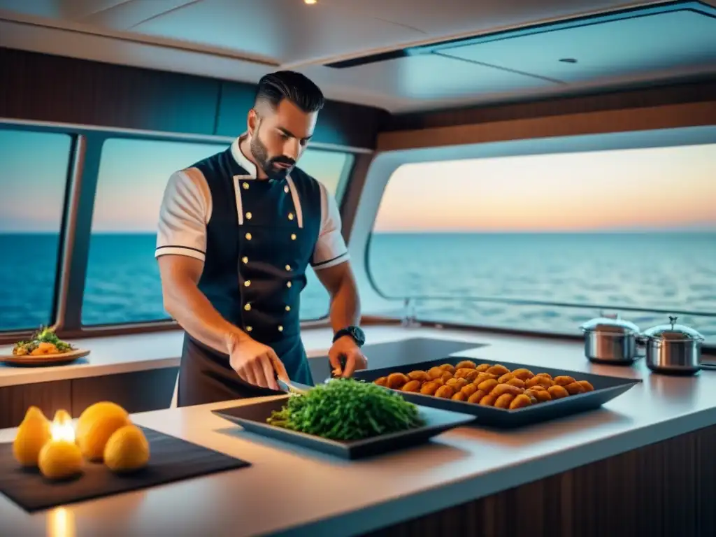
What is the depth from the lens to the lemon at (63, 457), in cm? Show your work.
Opposite edges: (38, 459), (83, 459)
Actual span across the line of sight ≈ 7.9 cm
Apparent span = 83 − 38 = 45 px
Focal length ≈ 860 px
Distance from the camera = focal length × actual span / apparent span = 860 × 7.9 / 45 = 151.0 cm
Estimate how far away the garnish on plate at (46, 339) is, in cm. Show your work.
Opposite edges: (12, 353), (72, 346)
Actual span across the line of sight ≈ 24.0 cm
Apparent span = √((72 − 12)² + (353 − 346)²) = 60 px
Distance from the camera = focal length × actual span / apparent span = 860 × 24.0 / 60 = 344.0 cm
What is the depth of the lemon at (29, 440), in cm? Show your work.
Opposite edges: (42, 411), (19, 463)
Actual span across the line of sight ≈ 10.5 cm
Apparent span = √((42 − 19)² + (463 − 411)²) = 57 px
Distance from the camera = focal length × actual span / apparent span = 860 × 10.5 / 57 = 158.4 cm
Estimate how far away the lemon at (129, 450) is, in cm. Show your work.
Opposite edges: (128, 424), (128, 471)
Actual span across the line of sight ≈ 8.4 cm
Apparent span = 471 − 424 = 47 px
Distance from the camera = focal length × actual span / apparent span = 860 × 8.4 / 47 = 153.7 cm
